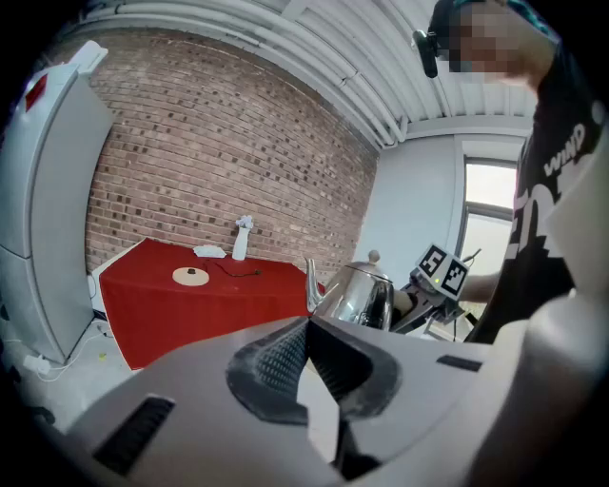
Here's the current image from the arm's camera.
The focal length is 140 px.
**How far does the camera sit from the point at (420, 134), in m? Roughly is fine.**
1.30

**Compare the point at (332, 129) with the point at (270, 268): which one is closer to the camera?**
point at (270, 268)

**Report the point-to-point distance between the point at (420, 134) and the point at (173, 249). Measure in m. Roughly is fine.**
2.83

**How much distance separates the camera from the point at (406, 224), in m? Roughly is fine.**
1.48

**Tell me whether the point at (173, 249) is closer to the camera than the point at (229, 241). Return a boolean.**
true

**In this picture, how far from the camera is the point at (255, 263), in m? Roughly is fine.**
1.05

